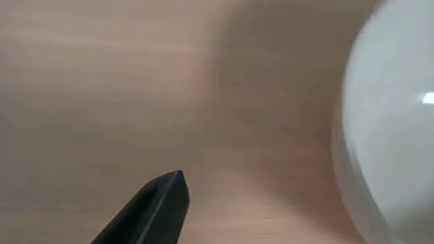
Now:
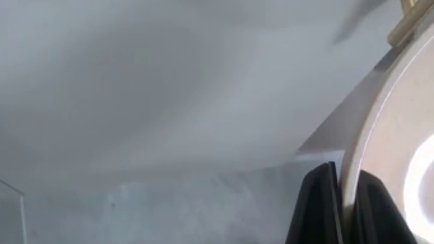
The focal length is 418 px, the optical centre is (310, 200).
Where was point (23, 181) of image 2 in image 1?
out of view
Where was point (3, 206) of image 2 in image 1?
out of view
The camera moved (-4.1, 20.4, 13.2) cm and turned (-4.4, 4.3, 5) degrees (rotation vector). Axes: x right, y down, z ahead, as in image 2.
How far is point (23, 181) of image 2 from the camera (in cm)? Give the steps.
Match in image 1: out of view, so can't triangulate
Depth ≈ 50.6 cm
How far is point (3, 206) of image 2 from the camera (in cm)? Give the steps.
Match in image 1: out of view, so can't triangulate
Depth ≈ 59.6 cm
